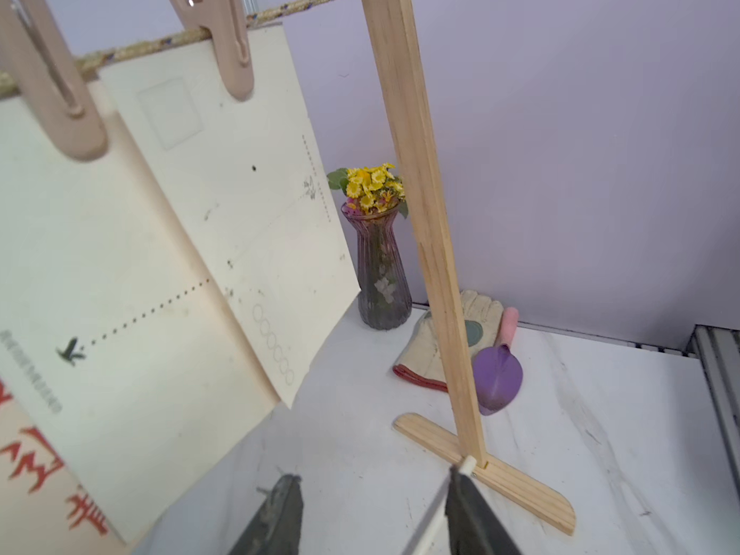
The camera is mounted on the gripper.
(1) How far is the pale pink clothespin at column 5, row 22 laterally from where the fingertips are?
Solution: left: 3.5 in
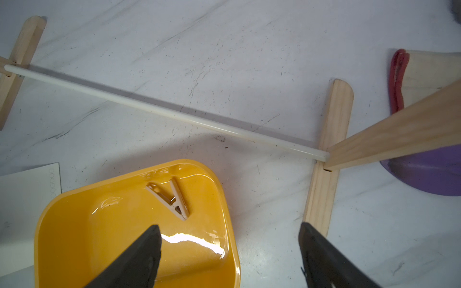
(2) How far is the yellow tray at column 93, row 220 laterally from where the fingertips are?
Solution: left: 8.4 in
